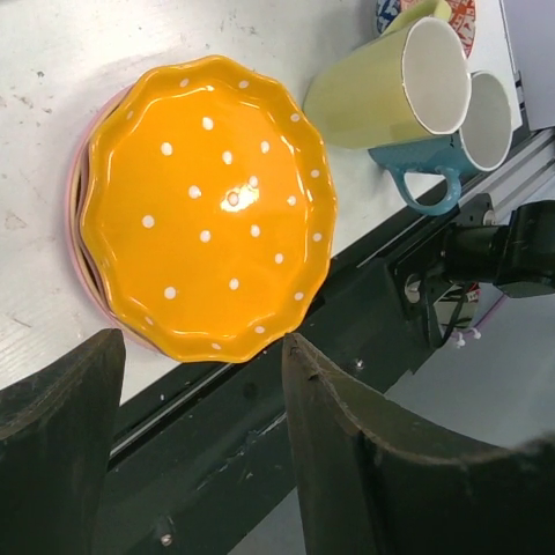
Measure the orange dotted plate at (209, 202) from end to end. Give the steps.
Physical span: about 19.2 cm
Opposite edges: (189, 359), (228, 59)
Span in the image = sqrt((228 - 189)^2 + (359 - 59)^2) = 303 px
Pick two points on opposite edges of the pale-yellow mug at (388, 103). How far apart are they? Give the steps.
Physical span: about 7.5 cm
Opposite edges: (376, 39), (396, 143)
Span in the image = sqrt((396 - 376)^2 + (143 - 39)^2) = 106 px
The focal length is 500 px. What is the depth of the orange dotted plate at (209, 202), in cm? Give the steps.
Depth = focal length * physical span / span in the image = 500 * 19.2 / 303 = 31.7 cm
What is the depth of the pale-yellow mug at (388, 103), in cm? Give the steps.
Depth = focal length * physical span / span in the image = 500 * 7.5 / 106 = 35.4 cm
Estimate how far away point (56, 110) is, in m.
0.320
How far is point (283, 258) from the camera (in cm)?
37.3
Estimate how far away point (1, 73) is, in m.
0.301
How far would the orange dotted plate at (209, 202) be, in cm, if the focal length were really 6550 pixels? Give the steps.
Depth = focal length * physical span / span in the image = 6550 * 19.2 / 303 = 415.0 cm
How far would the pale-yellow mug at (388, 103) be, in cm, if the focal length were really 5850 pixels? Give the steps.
Depth = focal length * physical span / span in the image = 5850 * 7.5 / 106 = 413.9 cm
